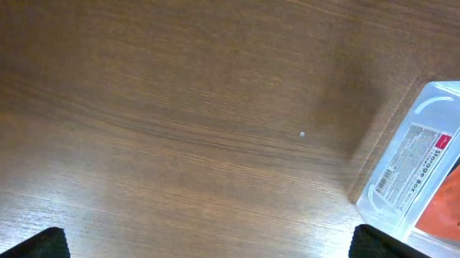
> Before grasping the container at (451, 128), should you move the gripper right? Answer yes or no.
yes
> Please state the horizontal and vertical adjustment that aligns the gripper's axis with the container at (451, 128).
right by 198 mm, down by 29 mm
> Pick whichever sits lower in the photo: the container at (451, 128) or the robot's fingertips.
the robot's fingertips
